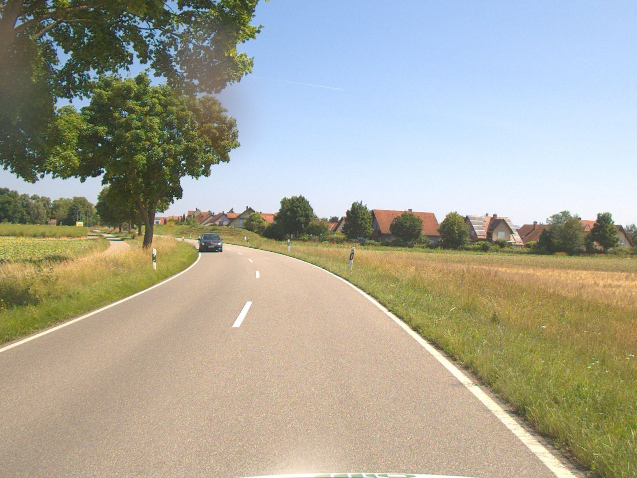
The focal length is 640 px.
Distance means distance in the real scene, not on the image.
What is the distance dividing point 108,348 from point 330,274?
15.7m

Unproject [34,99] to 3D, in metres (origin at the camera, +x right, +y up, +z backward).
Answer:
(-5.31, 2.48, -12.09)

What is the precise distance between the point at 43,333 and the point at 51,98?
15.9 feet

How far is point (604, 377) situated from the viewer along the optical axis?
6.35 metres

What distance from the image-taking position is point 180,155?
122 ft

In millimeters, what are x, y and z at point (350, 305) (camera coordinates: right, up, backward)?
(708, -1374, -14006)

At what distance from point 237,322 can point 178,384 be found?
4622 mm

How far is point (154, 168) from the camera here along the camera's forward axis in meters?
37.3

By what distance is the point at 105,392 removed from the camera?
633 centimetres

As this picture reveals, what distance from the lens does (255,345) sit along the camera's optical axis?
8934 mm

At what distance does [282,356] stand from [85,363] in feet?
7.68

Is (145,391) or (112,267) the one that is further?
(112,267)

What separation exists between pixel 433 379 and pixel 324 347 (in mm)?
2174

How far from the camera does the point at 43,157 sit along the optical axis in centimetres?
1584

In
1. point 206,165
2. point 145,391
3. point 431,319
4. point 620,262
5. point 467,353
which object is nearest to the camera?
point 145,391

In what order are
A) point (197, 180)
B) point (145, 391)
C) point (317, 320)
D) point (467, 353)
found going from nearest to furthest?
point (145, 391) → point (467, 353) → point (317, 320) → point (197, 180)

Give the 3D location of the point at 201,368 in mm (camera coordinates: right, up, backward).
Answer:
(-1336, -1412, -7400)

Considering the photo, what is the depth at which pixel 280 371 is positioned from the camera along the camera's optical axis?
7.21 meters

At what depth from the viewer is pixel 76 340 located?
370 inches

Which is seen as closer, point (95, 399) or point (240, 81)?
point (95, 399)

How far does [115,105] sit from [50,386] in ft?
109

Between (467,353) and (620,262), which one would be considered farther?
(620,262)

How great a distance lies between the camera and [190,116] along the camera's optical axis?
122 ft
